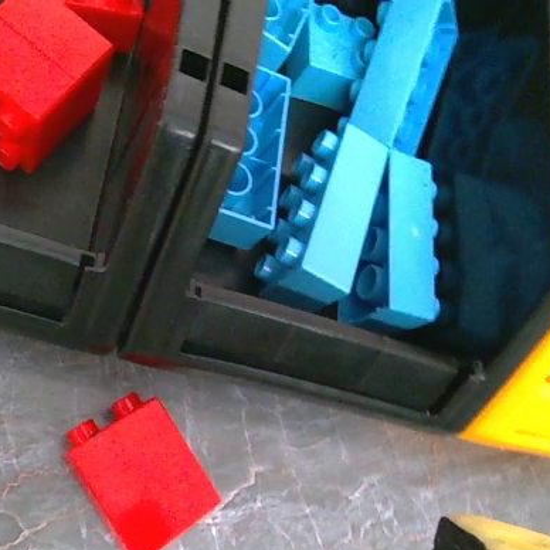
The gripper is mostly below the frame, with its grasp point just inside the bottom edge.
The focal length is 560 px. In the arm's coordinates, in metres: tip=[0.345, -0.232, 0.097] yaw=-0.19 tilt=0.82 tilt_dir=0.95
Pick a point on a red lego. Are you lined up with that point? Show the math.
Red lego: at (142, 475)
Going straight down, the gripper lands at: (92, 526)
Error right in the image ~ 0.010 m
Error up in the image ~ 0.014 m
Image right, in the arm's axes = (cos(yaw), sin(yaw)) = (cos(-0.19), sin(-0.19)) = (0.982, -0.189)
Image up, in the arm's axes = (-sin(yaw), cos(yaw)) = (0.189, 0.982)
Move = error right * image right + error up * image up = 0.010 * (0.982, -0.189) + 0.014 * (0.189, 0.982) = (0.012, 0.012) m
New position = tip + move = (0.345, -0.232) + (0.012, 0.012) = (0.357, -0.220) m
Distance to move = sqrt(0.012**2 + 0.012**2) = 0.017 m
Lined up (within 0.02 m)? 0.017 < 0.02, so yes
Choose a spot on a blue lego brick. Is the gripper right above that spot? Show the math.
Blue lego brick: at (394, 98)
Going straight down, the gripper lands at: (92, 526)
Error right in the image ~ 0.095 m
Error up in the image ~ 0.149 m
Image right, in the arm's axes = (cos(yaw), sin(yaw)) = (cos(-0.19), sin(-0.19)) = (0.982, -0.189)
Image up, in the arm's axes = (-sin(yaw), cos(yaw)) = (0.189, 0.982)
Move = error right * image right + error up * image up = 0.095 * (0.982, -0.189) + 0.149 * (0.189, 0.982) = (0.121, 0.128) m
New position = tip + move = (0.345, -0.232) + (0.121, 0.128) = (0.466, -0.104) m
Distance to move = sqrt(0.121**2 + 0.128**2) = 0.176 m
Lined up (within 0.02 m)? 0.176 >= 0.02, so no
